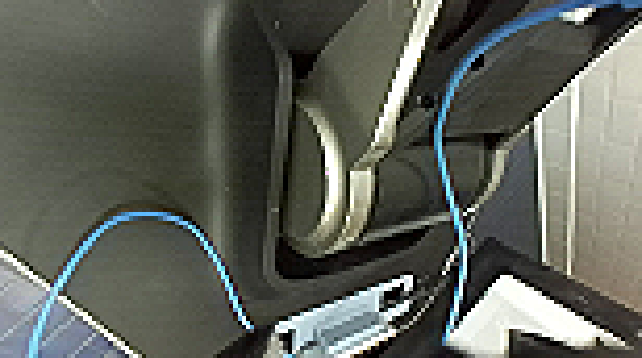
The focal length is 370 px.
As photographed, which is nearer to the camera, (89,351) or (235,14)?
(235,14)

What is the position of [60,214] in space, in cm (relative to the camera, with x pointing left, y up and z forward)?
(15.6, -2.1, 22.0)

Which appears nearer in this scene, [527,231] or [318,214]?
[318,214]

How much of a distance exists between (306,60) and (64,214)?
0.214 m

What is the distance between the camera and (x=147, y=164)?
0.796 feet

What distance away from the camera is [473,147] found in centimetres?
29.3

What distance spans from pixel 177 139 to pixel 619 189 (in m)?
1.404

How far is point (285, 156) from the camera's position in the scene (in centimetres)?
26.6

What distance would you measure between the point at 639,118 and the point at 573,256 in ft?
2.660

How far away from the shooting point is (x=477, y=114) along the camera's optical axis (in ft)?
0.763

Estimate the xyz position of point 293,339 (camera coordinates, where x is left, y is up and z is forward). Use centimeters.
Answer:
(2.7, -15.7, 35.7)

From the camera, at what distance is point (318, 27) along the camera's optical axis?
0.326 meters

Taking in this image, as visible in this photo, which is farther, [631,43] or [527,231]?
[527,231]

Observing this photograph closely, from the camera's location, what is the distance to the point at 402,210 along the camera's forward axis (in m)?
0.265

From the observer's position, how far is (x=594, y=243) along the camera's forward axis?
144.4 cm

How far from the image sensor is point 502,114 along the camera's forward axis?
244mm

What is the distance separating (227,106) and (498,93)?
171mm

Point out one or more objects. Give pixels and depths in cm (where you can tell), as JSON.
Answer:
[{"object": "thin bright blue cable", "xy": [443, 181]}, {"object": "silver-grey jointed bracket", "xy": [356, 168], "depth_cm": 22.9}, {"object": "broad dark grey shell", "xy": [118, 147], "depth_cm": 23.1}, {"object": "pale connector plate", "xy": [335, 326], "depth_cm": 38.4}, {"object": "white panel", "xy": [539, 318], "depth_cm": 82.0}]
